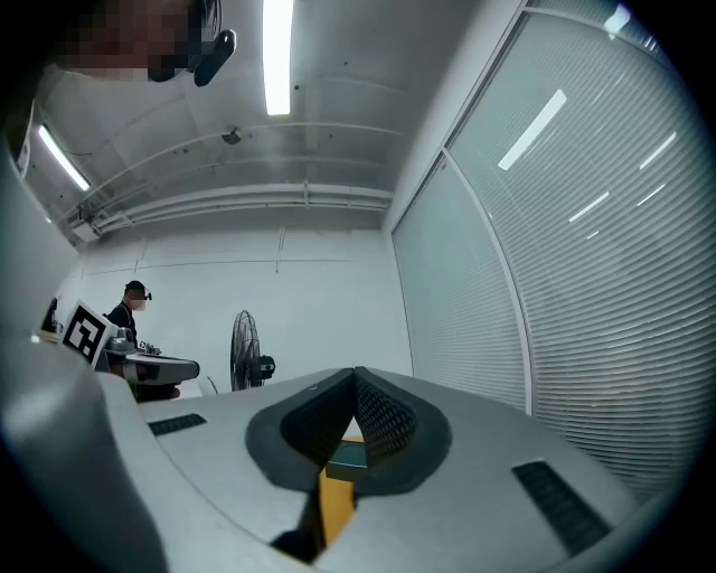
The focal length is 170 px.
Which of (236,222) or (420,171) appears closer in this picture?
(420,171)

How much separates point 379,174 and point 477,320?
2.427 metres

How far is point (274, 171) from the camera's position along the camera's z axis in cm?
217.2

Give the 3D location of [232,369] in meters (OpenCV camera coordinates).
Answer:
(-0.969, 0.673, 1.052)

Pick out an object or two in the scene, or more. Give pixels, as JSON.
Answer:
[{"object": "person", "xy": [129, 308]}]

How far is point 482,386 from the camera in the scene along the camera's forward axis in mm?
725

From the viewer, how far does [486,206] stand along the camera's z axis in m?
0.739

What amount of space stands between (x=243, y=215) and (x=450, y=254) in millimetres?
2732

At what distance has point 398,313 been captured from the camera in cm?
175.9

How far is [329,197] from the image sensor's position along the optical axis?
74.29 inches

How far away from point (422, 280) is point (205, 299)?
8.008 feet

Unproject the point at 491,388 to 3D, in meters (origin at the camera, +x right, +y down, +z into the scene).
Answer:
(0.714, 0.559, 0.664)

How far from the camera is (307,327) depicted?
1.701m

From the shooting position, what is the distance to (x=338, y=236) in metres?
2.213

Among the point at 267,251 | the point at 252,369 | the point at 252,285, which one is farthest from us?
the point at 267,251

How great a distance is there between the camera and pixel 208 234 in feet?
6.484

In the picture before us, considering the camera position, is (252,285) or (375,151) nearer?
(252,285)

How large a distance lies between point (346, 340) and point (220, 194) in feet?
7.225
